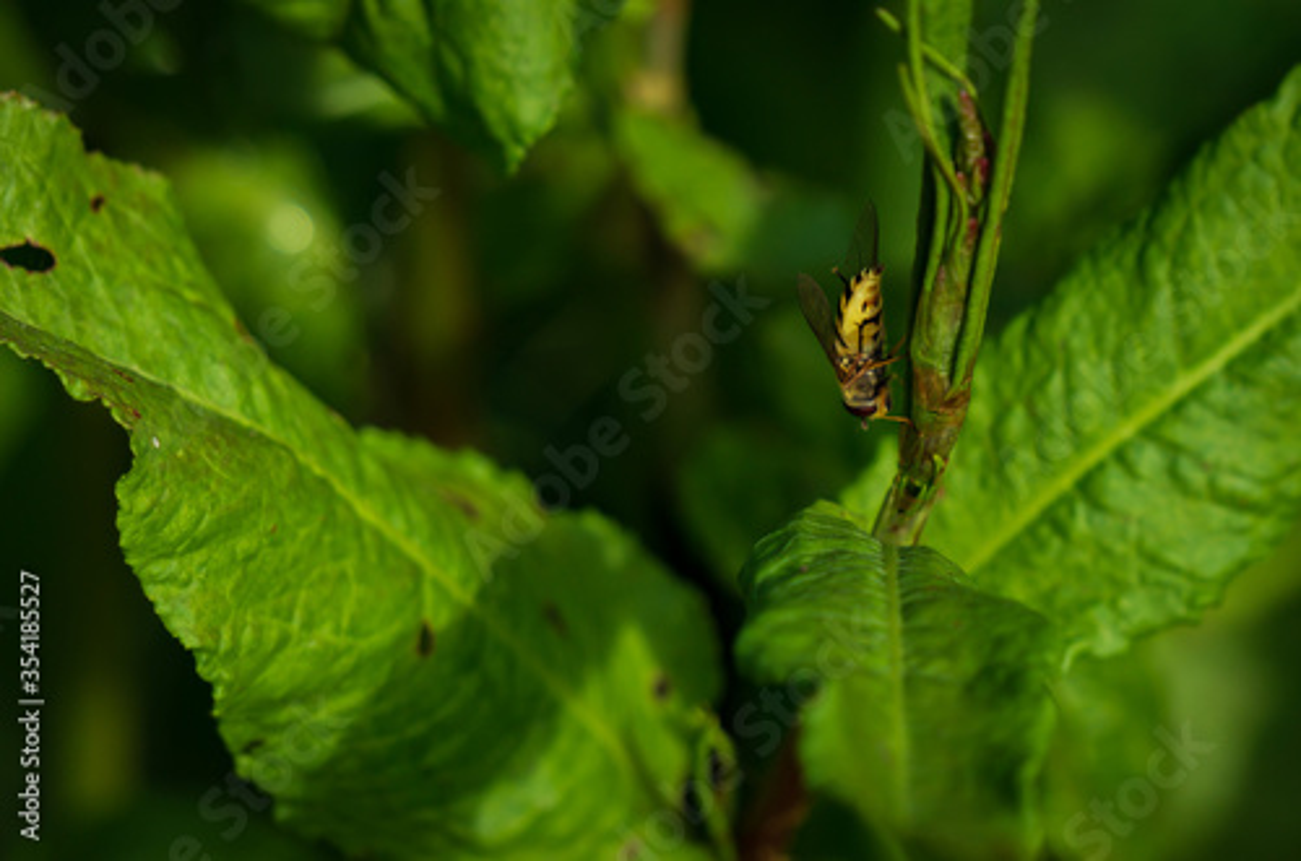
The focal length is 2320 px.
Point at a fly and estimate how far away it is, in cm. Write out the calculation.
Pixel: (854, 326)
Opposite edges: (865, 427), (867, 204)
Size in the image = sqrt((867 - 865)^2 + (427 - 204)^2) = 223 px
Actual size: about 1.3 cm
Distance = focal length * actual size / size in the image = 2320 * 1.3 / 223 = 13.5 cm
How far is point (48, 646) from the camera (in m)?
0.189
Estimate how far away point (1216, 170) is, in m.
0.139
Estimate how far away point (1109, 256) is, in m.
0.143
